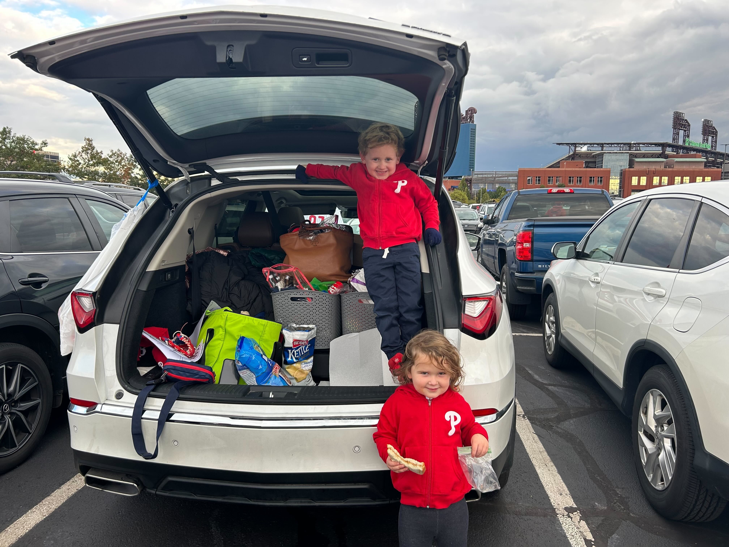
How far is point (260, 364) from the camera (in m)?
2.715
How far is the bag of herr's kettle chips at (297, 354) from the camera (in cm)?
297.3
